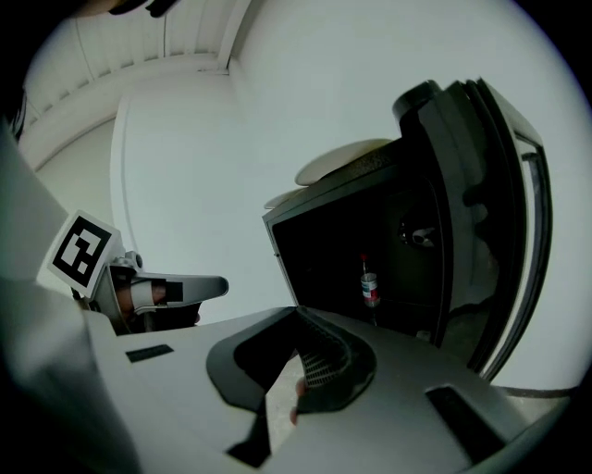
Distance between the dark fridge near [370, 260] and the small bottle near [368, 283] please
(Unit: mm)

The distance is about 83 mm.

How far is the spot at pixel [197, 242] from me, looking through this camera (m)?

Estimated at 0.676 m.

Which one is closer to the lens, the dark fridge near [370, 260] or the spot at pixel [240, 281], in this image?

The closer one is the dark fridge near [370, 260].

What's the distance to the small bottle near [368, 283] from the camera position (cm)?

Around 45.4 cm.

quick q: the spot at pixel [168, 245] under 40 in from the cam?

yes

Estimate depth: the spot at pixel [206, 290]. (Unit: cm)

Around 12.9 cm.

